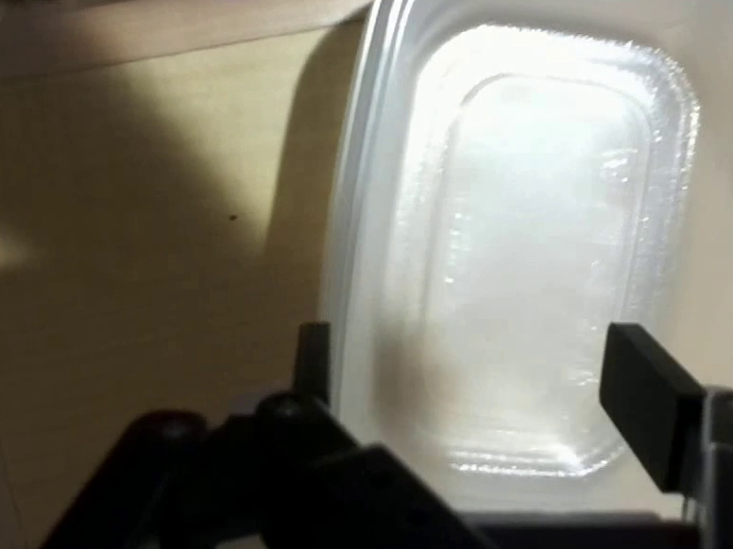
What distance is there between point (71, 418) and the inner bowl seen at (552, 225) in millimetres? Leave out the unit.
214
What is the depth value of the inner bowl seen at (552, 225) in millimetres? Leave out the unit.
278
How far is point (99, 390) from me, looking through this camera in millimetres? Leave out the unit.
286
Compute the depth of point (530, 390) in camera coordinates. Measure in millimetres. Leave out the unit.
291
Could you tell me how far apart point (294, 205) and point (434, 208) really are in millimetres? Leave out the unit.
56
